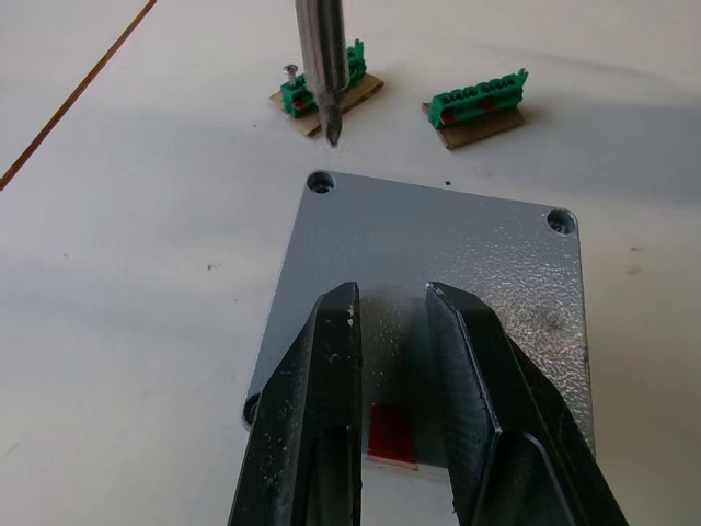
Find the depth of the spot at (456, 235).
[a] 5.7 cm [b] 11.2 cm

[b] 11.2 cm

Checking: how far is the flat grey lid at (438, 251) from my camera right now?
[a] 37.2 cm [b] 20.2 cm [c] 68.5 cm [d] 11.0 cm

[d] 11.0 cm

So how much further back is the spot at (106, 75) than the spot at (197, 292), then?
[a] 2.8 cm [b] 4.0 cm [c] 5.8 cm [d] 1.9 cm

[c] 5.8 cm

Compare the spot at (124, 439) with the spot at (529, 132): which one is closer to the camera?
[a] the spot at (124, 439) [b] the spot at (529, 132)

[a] the spot at (124, 439)

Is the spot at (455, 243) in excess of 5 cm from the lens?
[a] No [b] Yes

[b] Yes

